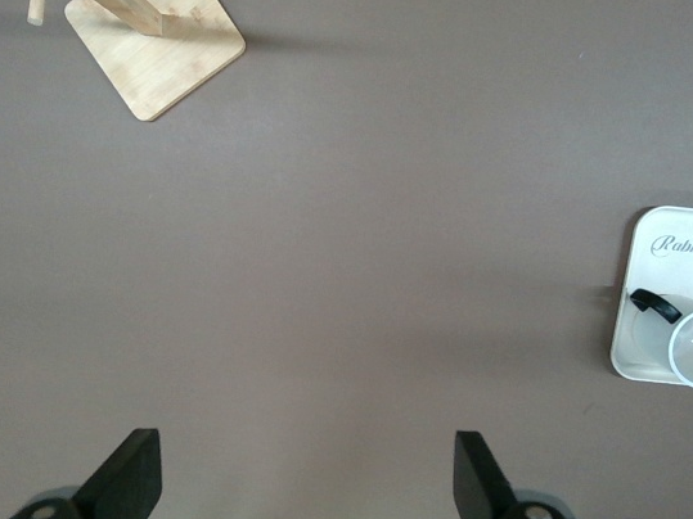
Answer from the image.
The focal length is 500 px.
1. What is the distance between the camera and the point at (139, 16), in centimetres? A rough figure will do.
53 centimetres
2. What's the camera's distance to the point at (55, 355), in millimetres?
654 millimetres
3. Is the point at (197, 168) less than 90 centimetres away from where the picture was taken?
Yes
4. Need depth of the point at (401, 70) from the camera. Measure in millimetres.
597 millimetres
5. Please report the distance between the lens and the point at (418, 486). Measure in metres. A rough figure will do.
0.67 metres
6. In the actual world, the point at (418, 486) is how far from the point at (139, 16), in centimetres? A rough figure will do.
67 centimetres
